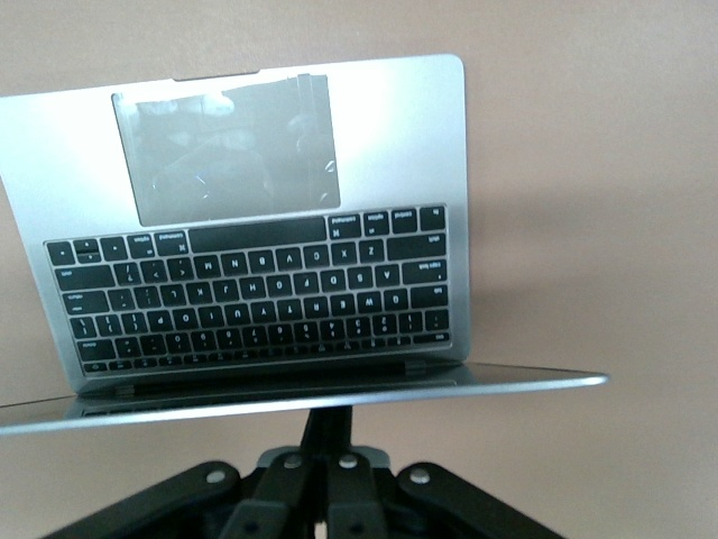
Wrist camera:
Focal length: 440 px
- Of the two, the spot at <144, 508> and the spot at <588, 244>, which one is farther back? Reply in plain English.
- Of the spot at <144, 508> and the spot at <588, 244>, the more distant from the viewpoint is the spot at <588, 244>.
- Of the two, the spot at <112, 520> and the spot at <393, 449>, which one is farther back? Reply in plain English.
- Of the spot at <112, 520> and the spot at <393, 449>, the more distant from the viewpoint is the spot at <393, 449>.
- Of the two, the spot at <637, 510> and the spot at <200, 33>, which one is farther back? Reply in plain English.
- Of the spot at <637, 510> and the spot at <200, 33>, the more distant from the viewpoint is the spot at <637, 510>.
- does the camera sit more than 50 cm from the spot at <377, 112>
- no
